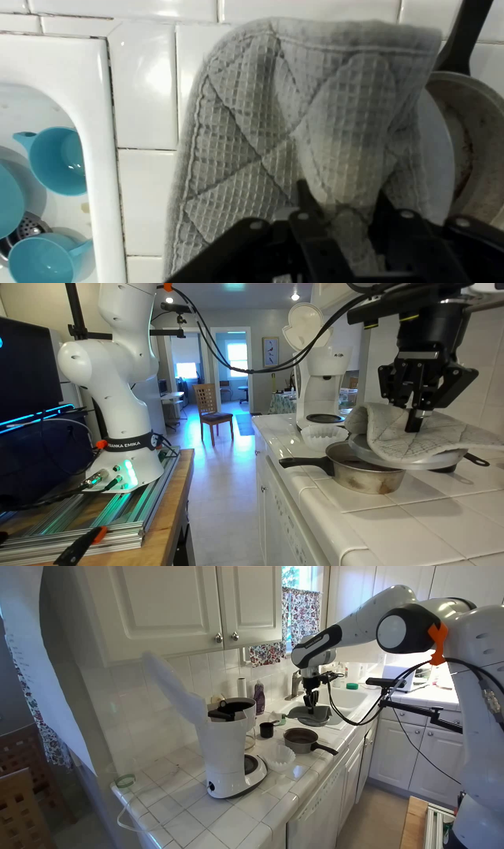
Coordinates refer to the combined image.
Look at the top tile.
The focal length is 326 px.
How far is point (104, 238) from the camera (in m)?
0.324
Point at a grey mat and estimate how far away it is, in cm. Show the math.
Position in the image: (241, 145)
Endpoints: (180, 143), (424, 161)
Span in pixels = √((424 − 180)² + (161 − 143)²) = 245 px
True span ≈ 12.1 cm
Depth = focal length × true span / span in pixels = 326 × 12.1 / 245 = 16.1 cm
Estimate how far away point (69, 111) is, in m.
0.293
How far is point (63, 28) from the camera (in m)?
0.275
